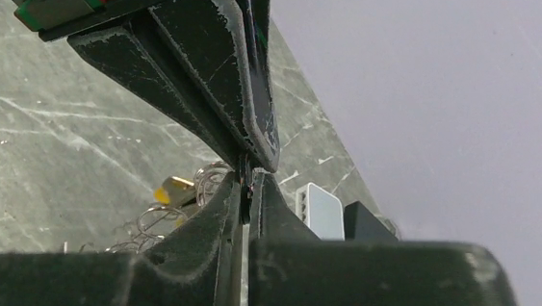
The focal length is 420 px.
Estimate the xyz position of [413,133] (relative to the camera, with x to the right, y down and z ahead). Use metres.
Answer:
(0.222, -0.031, 0.653)

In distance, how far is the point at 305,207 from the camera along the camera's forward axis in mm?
533

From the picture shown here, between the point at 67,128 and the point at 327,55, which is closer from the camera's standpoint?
the point at 67,128

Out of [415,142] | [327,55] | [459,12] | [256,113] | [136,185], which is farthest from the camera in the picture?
[327,55]

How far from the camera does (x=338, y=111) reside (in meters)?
0.71

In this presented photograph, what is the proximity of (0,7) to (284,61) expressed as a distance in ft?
1.39

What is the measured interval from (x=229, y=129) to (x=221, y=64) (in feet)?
0.10

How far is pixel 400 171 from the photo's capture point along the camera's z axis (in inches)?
26.58

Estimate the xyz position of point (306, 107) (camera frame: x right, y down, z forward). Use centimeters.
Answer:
(5.8, -7.5, 68.1)

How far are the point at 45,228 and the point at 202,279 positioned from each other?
1.034 ft

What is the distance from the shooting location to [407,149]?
66.2 centimetres

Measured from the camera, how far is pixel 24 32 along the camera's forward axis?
14.71 inches

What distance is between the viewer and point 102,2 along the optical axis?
0.10 meters

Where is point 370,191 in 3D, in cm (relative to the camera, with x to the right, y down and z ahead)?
(16.5, 6.4, 70.4)

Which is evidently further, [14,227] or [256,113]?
[14,227]

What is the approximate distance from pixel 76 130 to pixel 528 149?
1.851 feet

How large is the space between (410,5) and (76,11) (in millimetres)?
600

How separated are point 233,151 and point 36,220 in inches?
9.37

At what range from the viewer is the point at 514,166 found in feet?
1.92

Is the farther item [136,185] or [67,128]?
[136,185]

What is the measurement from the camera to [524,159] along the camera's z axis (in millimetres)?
577

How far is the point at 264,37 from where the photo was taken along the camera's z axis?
153 millimetres

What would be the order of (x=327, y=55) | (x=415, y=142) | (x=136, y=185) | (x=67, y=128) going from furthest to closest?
(x=327, y=55) → (x=415, y=142) → (x=136, y=185) → (x=67, y=128)
